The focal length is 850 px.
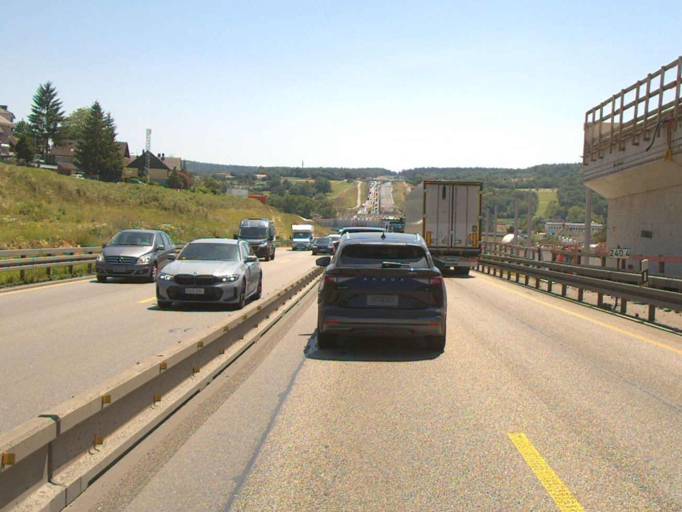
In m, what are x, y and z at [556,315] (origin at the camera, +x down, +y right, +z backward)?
(1.23, 4.64, -18.04)

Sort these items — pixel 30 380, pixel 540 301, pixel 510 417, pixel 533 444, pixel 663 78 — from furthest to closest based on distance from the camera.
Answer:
1. pixel 663 78
2. pixel 540 301
3. pixel 30 380
4. pixel 510 417
5. pixel 533 444

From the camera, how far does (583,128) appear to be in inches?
1338

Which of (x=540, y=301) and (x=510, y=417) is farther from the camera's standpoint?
(x=540, y=301)

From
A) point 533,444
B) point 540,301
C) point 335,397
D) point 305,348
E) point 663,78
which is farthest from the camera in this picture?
point 663,78

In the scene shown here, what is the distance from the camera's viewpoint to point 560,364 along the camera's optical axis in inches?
423

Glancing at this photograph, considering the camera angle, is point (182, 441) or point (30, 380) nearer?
point (182, 441)

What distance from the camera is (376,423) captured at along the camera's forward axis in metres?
7.18

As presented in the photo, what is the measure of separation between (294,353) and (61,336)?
4111 mm

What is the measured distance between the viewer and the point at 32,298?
20616 millimetres

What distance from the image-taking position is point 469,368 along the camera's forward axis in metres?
10.5

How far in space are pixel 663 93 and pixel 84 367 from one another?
20.1 m

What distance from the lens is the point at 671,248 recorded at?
2703 cm

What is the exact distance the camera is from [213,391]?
879 centimetres

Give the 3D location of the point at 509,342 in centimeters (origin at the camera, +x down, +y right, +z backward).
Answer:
(128, 264, -1312)

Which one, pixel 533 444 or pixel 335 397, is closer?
pixel 533 444

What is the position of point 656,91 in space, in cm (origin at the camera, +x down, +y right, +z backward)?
(-482, 967, -2544)

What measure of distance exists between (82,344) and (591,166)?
25634mm

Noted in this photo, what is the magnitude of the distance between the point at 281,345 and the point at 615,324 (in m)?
7.28

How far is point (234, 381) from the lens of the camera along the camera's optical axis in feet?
30.4

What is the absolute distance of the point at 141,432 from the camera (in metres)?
6.38

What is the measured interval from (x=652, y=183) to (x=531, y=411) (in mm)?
22600

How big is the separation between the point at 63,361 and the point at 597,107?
2637 centimetres
